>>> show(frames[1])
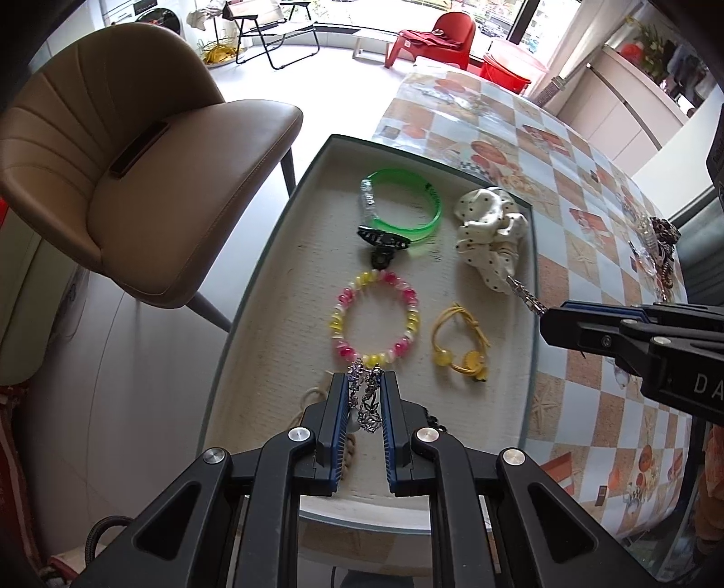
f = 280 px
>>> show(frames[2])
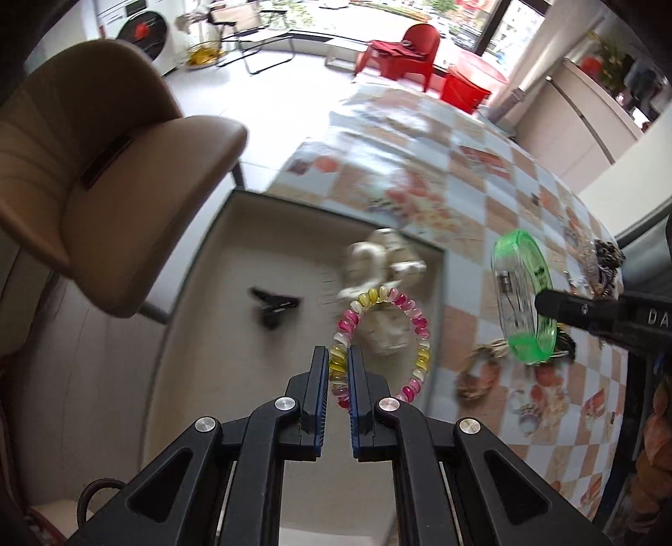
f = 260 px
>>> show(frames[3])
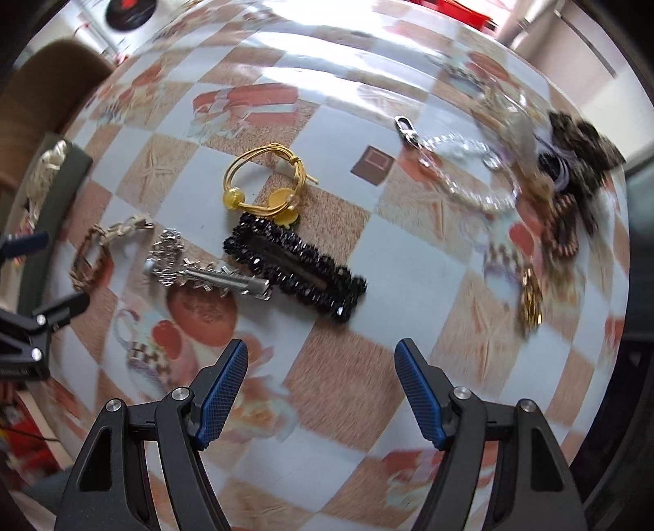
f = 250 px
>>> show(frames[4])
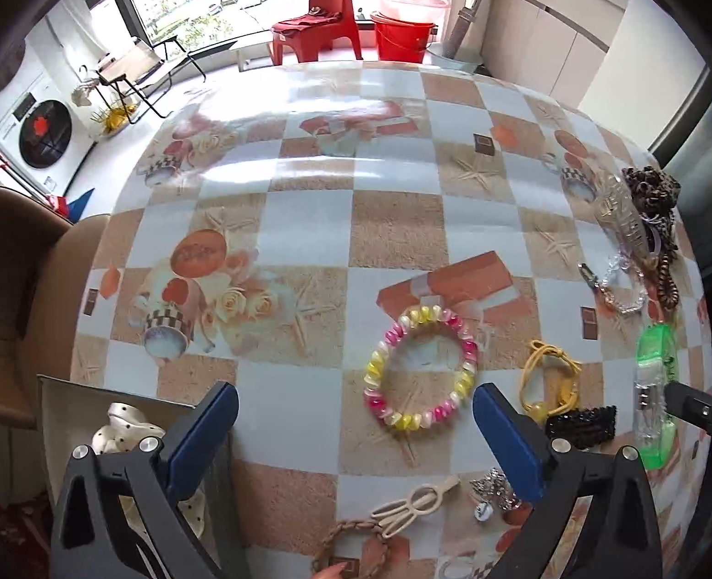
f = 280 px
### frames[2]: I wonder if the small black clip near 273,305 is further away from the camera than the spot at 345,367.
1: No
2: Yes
2

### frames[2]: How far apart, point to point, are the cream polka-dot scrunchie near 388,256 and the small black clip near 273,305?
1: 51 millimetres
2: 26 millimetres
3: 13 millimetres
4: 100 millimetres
4

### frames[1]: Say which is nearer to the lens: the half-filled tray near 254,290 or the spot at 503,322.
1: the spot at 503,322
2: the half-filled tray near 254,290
2

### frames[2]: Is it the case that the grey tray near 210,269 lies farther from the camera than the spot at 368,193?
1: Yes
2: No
2

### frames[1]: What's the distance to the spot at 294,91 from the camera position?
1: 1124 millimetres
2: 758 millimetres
1

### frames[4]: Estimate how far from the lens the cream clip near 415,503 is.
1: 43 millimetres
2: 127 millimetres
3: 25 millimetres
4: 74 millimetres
2

